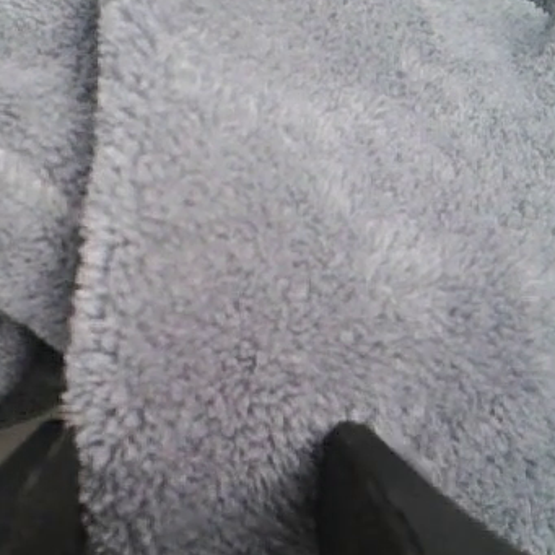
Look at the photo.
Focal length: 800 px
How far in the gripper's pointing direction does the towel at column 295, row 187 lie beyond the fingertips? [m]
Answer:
0.020 m
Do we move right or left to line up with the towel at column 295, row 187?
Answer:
right
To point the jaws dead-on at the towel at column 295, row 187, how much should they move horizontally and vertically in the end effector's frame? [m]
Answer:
right 0.014 m, up 0.046 m
